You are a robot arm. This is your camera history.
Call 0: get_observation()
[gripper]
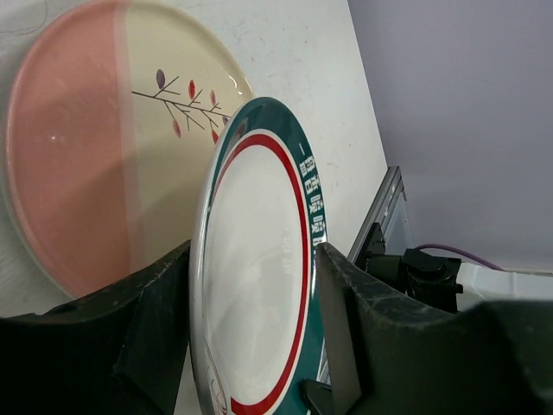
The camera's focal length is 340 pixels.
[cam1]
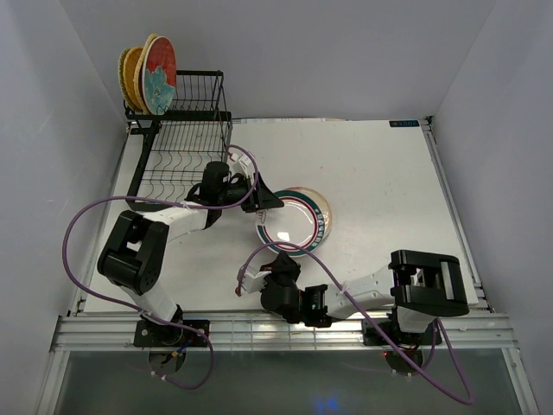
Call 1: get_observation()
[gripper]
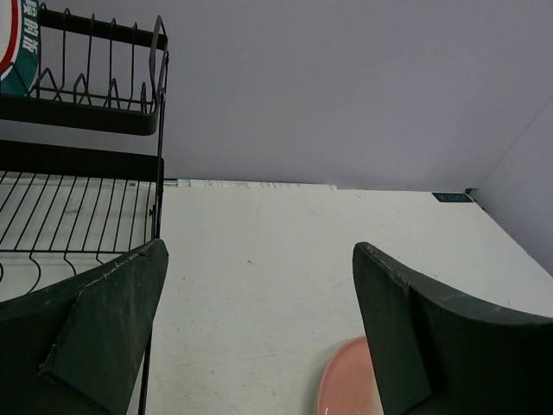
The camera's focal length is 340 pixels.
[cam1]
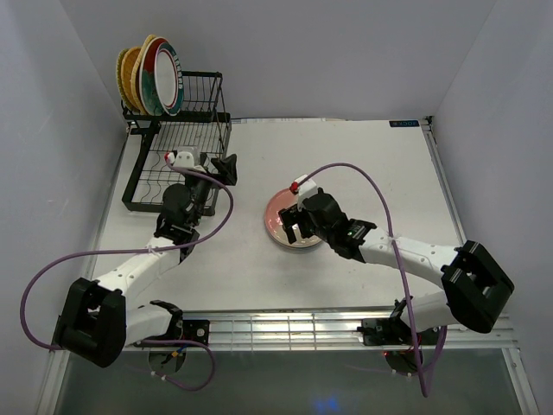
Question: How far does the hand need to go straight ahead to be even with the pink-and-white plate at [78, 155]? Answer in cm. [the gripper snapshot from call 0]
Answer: 5.5 cm.

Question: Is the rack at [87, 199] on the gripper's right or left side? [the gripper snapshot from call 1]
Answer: Left.

